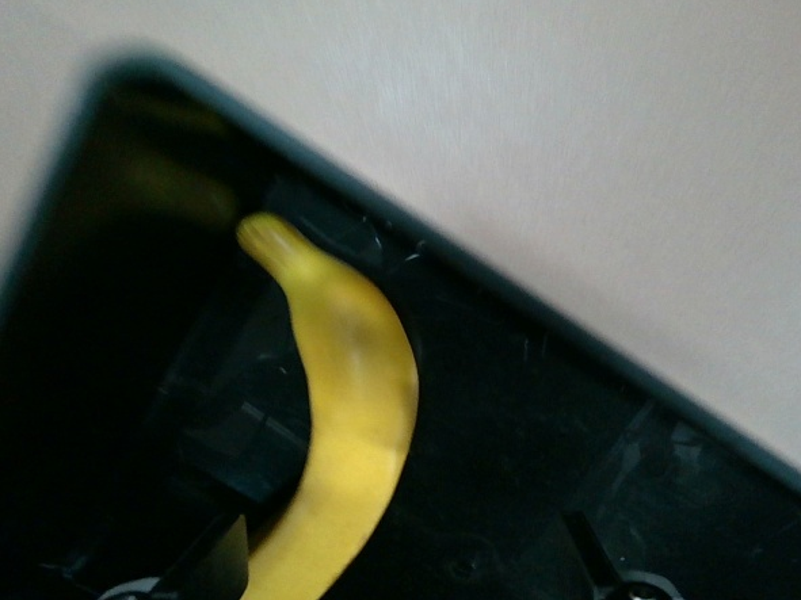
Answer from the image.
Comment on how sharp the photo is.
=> The photo is somewhat blurry, most noticeably along the rim at the upper left.
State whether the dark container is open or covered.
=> It is open at the top, with its inside visible.
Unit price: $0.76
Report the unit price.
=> $0.76
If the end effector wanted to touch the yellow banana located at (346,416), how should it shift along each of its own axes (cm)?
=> Left 2.1 centimetres; up 2.9 centimetres; forward 2.0 centimetres.
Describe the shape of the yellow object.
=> It is long and curved, narrowing to a blunt tip at its upper end.
